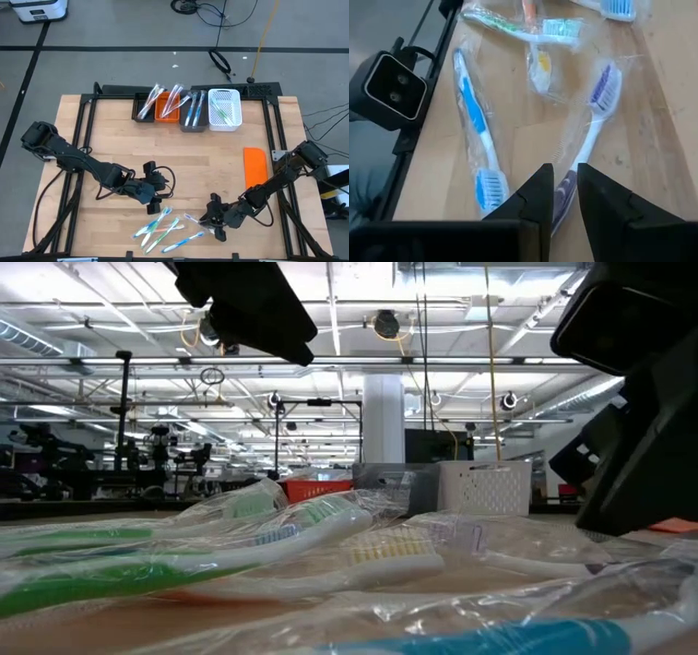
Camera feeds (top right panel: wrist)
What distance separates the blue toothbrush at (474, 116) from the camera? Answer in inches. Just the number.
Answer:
6.9
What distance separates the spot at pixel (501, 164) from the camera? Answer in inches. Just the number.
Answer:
6.0
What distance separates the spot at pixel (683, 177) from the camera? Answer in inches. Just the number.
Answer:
4.1
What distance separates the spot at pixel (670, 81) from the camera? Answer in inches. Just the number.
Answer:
5.1
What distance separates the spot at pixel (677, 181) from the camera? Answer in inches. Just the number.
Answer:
4.1
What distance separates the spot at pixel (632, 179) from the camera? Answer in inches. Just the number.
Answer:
4.5
